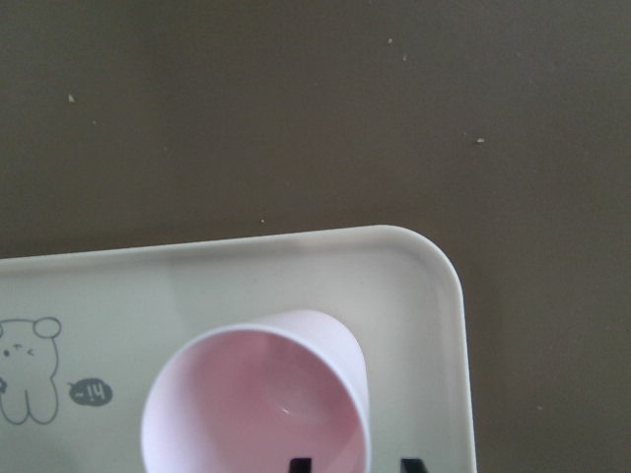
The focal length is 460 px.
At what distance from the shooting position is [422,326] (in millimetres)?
212

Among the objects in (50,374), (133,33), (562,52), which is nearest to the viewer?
(562,52)

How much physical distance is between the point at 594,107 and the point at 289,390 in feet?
0.62

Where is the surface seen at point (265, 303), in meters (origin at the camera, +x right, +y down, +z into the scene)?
(-0.026, 0.034, 0.229)

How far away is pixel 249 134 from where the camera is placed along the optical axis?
8.91 inches

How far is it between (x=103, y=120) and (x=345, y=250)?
0.15 m

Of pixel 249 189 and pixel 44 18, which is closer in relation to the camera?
pixel 249 189

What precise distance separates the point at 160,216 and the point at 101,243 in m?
0.04

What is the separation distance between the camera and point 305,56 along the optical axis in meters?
0.22

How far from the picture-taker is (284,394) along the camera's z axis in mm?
227

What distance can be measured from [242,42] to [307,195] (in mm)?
82

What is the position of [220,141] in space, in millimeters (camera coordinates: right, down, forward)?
(-49, -47, 230)

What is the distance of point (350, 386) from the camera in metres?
0.21

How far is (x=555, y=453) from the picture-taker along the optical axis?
0.668ft

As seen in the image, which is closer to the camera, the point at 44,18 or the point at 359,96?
the point at 359,96

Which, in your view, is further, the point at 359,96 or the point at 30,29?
the point at 30,29

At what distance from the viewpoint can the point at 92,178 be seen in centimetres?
24.8

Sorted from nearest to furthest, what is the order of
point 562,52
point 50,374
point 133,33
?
point 562,52 → point 133,33 → point 50,374

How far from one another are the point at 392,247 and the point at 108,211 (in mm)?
153

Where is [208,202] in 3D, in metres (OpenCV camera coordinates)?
(-0.055, -0.017, 0.234)

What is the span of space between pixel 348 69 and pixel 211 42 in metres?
0.07

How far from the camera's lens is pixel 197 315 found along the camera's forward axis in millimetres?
238

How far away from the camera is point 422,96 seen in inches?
8.13
